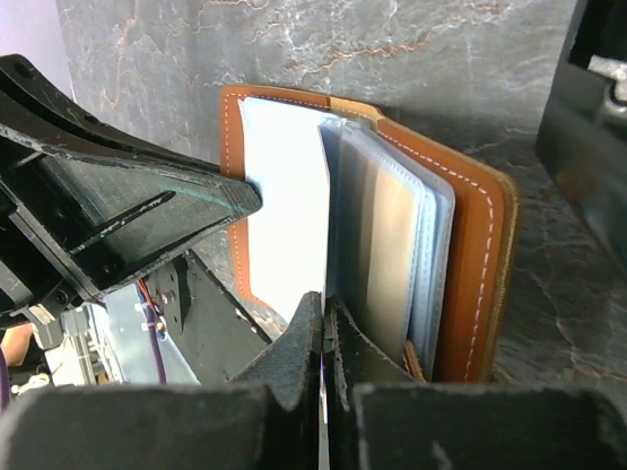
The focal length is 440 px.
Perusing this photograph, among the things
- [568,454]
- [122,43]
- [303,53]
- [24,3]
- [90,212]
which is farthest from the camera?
[24,3]

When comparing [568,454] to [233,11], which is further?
[233,11]

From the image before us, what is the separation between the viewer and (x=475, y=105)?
11.1 cm

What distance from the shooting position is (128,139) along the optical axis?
0.653 feet

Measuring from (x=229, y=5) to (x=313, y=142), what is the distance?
9.1 centimetres

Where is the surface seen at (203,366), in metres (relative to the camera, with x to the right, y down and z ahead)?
(-0.084, 0.101, 0.338)

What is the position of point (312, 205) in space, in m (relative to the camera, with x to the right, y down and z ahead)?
(0.000, -0.010, 0.155)

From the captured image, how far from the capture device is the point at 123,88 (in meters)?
0.35

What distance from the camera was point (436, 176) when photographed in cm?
9.9

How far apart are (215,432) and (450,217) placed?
74 mm

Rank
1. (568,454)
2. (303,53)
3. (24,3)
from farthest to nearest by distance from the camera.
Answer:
(24,3) → (303,53) → (568,454)

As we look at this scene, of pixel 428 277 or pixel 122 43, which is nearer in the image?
pixel 428 277

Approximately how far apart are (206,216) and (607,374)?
15.5 cm

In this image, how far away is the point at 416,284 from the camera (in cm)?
10.5

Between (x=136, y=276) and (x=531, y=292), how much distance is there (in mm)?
161

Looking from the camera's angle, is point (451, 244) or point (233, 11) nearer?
point (451, 244)

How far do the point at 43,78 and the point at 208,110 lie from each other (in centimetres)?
7.4

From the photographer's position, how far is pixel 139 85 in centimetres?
32.0

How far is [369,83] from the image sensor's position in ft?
0.46

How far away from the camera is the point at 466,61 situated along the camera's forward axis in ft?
0.36

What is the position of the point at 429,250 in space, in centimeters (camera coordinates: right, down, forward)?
(2.6, 0.3, 9.8)

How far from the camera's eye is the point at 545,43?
3.71 inches

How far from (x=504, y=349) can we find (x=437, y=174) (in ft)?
0.18
